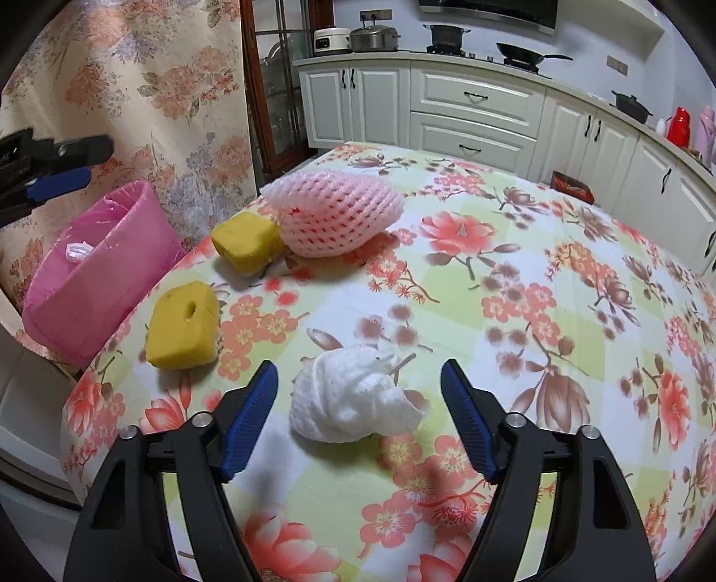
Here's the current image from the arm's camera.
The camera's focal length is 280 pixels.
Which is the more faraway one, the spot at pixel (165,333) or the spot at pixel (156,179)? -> the spot at pixel (156,179)
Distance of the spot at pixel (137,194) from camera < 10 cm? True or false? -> false
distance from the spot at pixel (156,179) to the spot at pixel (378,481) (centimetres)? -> around 51.8 cm
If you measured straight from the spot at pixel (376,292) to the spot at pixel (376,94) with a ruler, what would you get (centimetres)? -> around 161.4 cm
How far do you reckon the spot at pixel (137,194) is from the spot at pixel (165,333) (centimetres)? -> around 27.1 cm
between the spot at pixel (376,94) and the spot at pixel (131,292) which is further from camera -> the spot at pixel (376,94)
